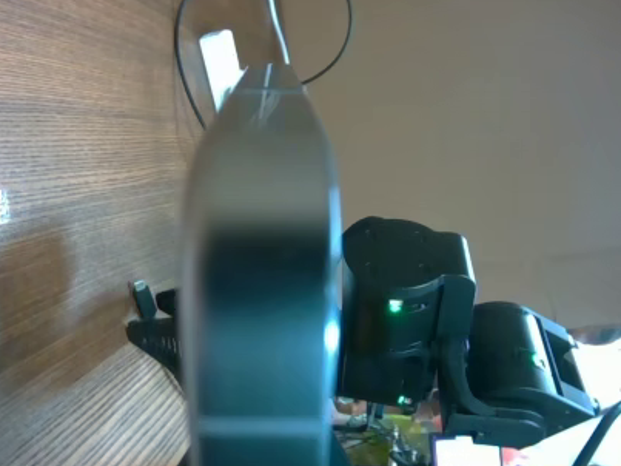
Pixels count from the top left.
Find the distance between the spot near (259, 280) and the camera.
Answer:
2.0 in.
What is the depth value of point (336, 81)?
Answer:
37.8 in.
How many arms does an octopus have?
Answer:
An octopus has eight arms.
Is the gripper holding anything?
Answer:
It's hard to tell, because a large, blurry dark grey shape fills the middle of the view and it isn't clear whether it is being held.
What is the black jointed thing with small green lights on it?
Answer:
It looks like part of a robot arm.
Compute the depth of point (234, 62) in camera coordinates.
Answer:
22.4 in.
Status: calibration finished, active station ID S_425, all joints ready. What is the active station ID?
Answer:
S_425
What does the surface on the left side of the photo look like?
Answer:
Brown wood grain
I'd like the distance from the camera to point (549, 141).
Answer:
35.6 in.
